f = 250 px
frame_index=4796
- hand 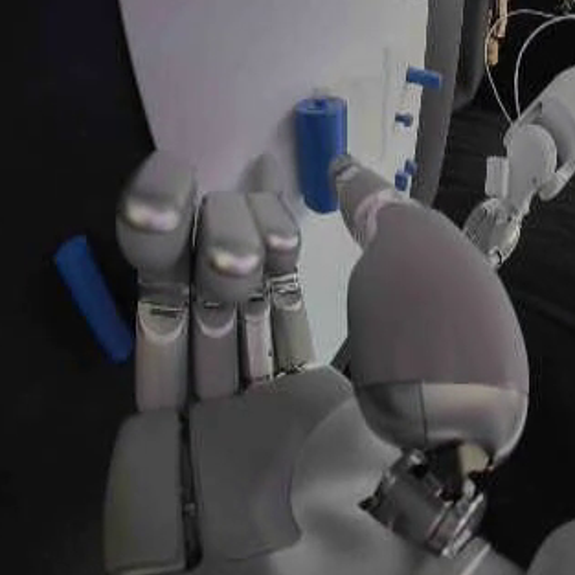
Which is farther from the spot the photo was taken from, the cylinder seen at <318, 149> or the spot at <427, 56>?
spot at <427, 56>
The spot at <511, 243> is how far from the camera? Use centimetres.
29.5
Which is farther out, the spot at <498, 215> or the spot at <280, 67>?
spot at <498, 215>
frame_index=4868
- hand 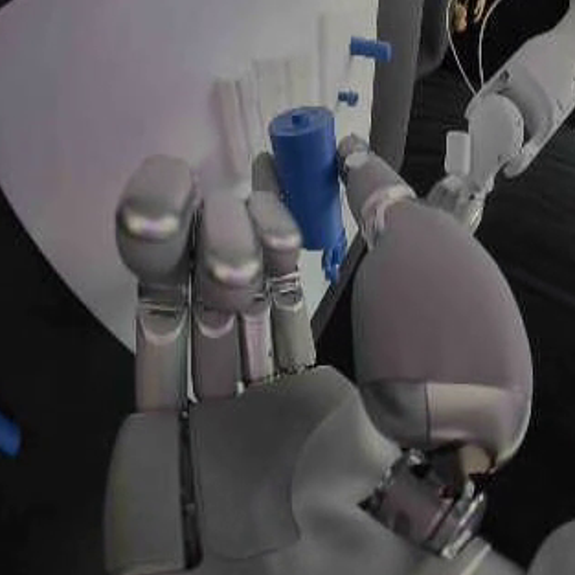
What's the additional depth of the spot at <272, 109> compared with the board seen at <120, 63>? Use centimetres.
8.1
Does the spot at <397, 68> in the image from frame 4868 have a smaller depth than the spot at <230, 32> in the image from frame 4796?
No
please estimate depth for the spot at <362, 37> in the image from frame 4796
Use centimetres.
14.6
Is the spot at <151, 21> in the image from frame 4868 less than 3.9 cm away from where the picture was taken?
No
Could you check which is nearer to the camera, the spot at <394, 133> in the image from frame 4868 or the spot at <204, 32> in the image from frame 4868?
spot at <204, 32> in the image from frame 4868
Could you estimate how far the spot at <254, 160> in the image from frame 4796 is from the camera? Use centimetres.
13.1
